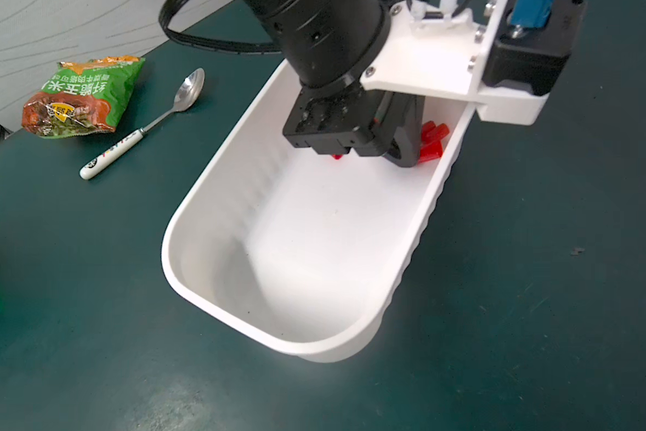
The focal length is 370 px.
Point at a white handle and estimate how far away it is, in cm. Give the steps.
Position in the image: (118, 149)
Edges: (81, 176), (142, 133)
Apparent span = √((142 − 81)² + (176 − 133)²) = 75 px
Real span ≈ 8.7 cm
Depth = focal length × real span ÷ apparent span = 370 × 8.7 ÷ 75 = 42.9 cm
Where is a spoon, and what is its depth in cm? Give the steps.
Position in the image: (187, 94)
Edges: (87, 179), (204, 78)
Apparent span = √((204 − 87)² + (179 − 78)²) = 155 px
Real span ≈ 18.1 cm
Depth = focal length × real span ÷ apparent span = 370 × 18.1 ÷ 155 = 43.2 cm
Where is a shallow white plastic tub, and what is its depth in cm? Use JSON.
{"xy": [293, 234], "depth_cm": 32.2}
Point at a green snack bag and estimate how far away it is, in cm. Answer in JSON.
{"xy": [81, 101], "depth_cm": 45.4}
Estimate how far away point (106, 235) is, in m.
0.393
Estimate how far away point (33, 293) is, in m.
0.381
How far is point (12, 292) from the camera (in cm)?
39.1
